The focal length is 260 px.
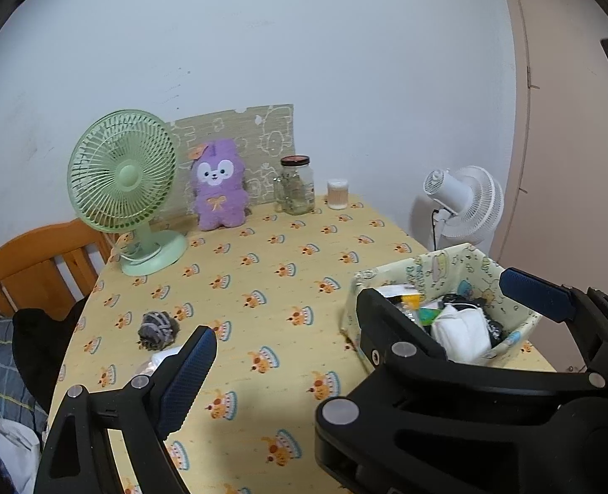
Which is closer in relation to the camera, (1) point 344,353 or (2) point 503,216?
(1) point 344,353

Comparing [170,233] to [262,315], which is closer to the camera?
[262,315]

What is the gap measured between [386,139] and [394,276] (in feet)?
2.02

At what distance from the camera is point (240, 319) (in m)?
0.35

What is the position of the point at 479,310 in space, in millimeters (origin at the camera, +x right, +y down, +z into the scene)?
(207, 73, 246)

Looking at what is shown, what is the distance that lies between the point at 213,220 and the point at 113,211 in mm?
269

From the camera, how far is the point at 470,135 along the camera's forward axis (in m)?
0.81

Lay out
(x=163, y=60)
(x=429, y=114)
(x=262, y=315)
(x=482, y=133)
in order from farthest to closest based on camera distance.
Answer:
1. (x=482, y=133)
2. (x=429, y=114)
3. (x=163, y=60)
4. (x=262, y=315)

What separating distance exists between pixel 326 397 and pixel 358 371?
50mm

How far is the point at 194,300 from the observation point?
39.0cm

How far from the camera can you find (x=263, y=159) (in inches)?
26.48

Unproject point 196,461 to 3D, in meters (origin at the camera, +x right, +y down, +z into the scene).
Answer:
(-0.109, 0.211, 0.172)

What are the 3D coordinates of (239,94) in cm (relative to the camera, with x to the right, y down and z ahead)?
(-16.6, -39.3, 56.6)

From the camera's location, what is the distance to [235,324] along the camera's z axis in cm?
34.5

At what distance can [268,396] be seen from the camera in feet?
0.81

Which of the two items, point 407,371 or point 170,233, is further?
point 170,233

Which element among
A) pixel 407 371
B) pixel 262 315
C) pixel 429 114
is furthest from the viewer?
pixel 429 114

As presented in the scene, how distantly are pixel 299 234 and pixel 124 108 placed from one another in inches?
22.43

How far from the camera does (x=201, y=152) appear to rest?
1.885 feet

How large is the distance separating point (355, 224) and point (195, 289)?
37.5 cm

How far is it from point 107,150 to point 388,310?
1.459 ft

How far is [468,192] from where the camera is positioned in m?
0.70

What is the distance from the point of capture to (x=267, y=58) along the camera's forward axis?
1.752ft
